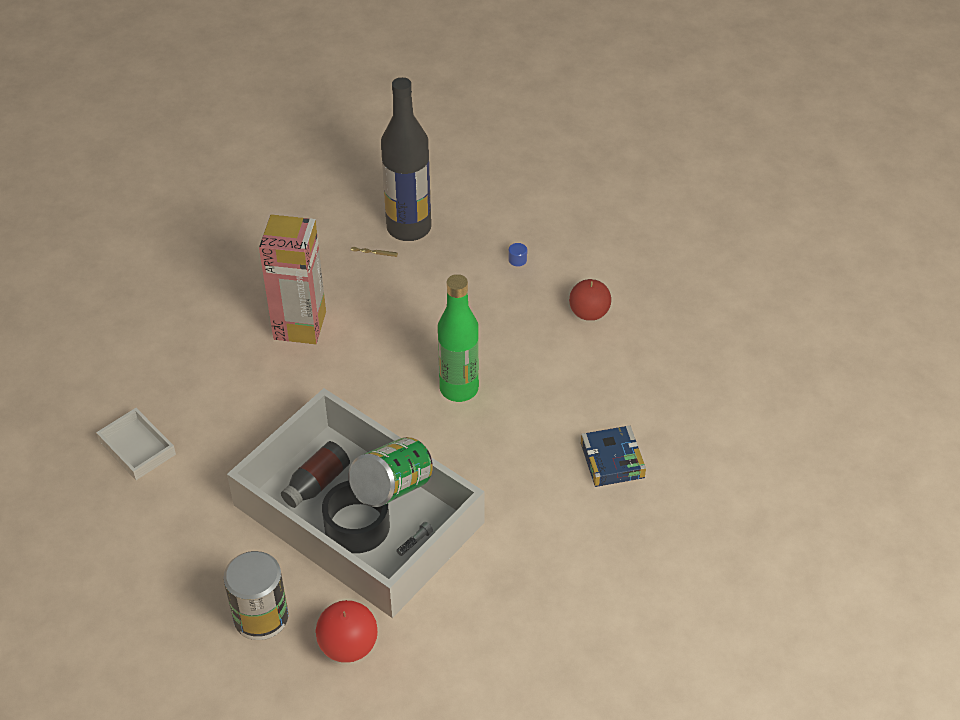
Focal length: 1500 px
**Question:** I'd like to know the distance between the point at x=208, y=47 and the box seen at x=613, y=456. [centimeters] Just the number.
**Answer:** 122

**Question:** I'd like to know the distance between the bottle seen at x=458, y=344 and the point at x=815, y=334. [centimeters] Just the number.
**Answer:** 59

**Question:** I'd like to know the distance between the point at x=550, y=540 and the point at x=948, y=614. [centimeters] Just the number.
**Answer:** 55

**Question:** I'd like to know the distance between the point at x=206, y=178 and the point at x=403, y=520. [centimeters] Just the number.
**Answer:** 81

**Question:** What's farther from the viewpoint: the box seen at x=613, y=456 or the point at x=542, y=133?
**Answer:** point at x=542, y=133

